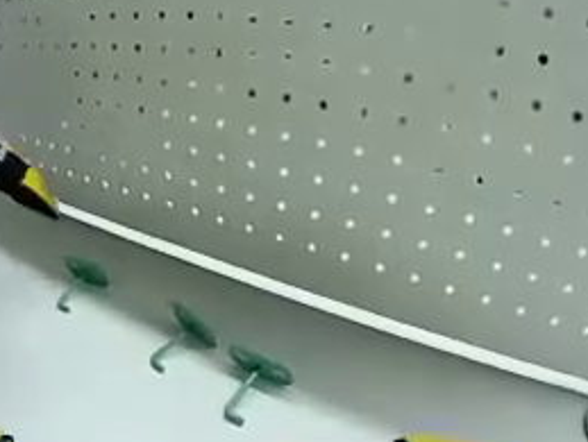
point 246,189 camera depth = 35.2 centimetres
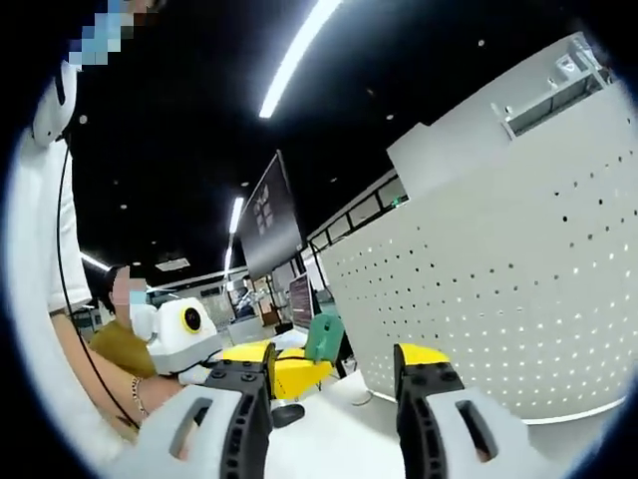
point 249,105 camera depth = 165.2 centimetres
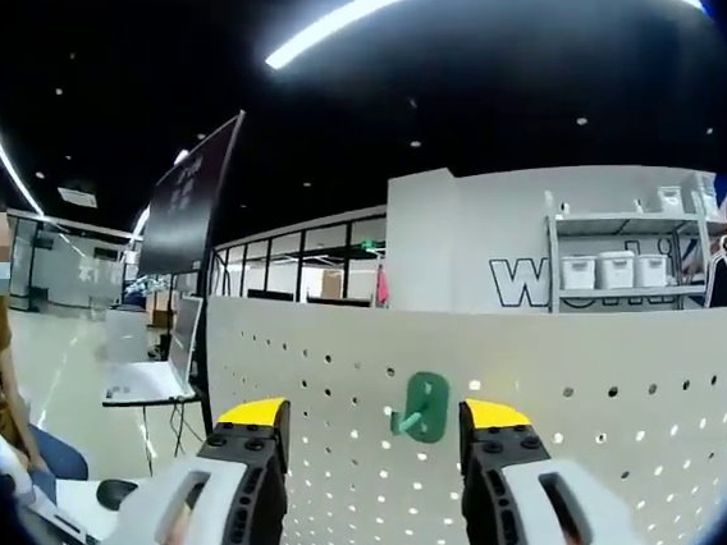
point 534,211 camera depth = 223.3 centimetres
